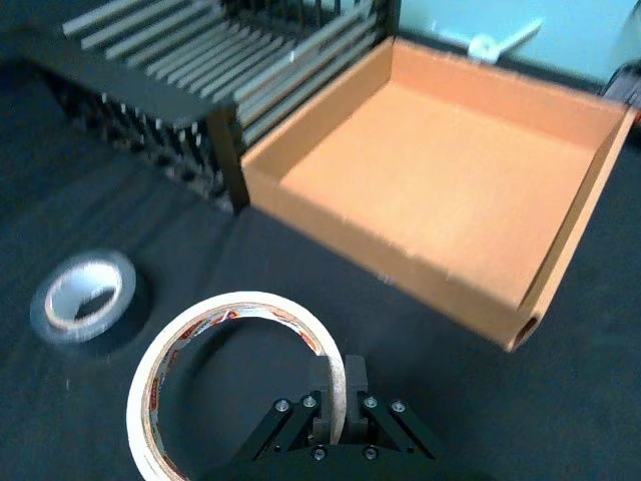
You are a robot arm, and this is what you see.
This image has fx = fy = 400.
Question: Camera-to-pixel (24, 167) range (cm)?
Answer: 33.4

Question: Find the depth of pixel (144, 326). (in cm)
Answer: 23.7

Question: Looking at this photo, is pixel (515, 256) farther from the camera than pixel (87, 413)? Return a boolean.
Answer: True

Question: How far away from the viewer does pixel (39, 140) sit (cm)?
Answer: 35.6

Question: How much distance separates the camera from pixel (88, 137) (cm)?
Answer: 35.6

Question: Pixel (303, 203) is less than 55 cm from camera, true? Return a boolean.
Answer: True

